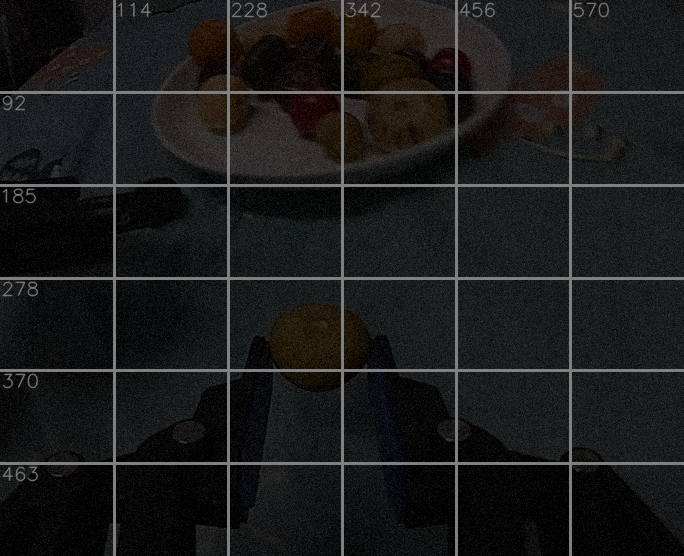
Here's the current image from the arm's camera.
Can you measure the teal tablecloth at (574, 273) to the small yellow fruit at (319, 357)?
The segment joining the teal tablecloth at (574, 273) and the small yellow fruit at (319, 357) has a length of 13.7 cm.
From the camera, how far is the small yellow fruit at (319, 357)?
The small yellow fruit at (319, 357) is at a depth of 10.9 cm.
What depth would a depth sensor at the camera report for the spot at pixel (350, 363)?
The estimated depth of the spot at pixel (350, 363) from the camera is 11.2 cm.
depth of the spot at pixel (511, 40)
The picture puts the spot at pixel (511, 40) at a depth of 32.1 cm.
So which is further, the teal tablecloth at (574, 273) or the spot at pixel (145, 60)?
Of the teal tablecloth at (574, 273) and the spot at pixel (145, 60), the more remote from the camera is the spot at pixel (145, 60).
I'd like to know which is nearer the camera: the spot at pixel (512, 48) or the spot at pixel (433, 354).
Out of the spot at pixel (512, 48) and the spot at pixel (433, 354), closest to the camera is the spot at pixel (433, 354).
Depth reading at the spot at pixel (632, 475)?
The spot at pixel (632, 475) sits 12.5 cm from the camera.
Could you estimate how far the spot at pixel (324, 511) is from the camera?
In this image, the depth of the spot at pixel (324, 511) is roughly 14.3 cm.
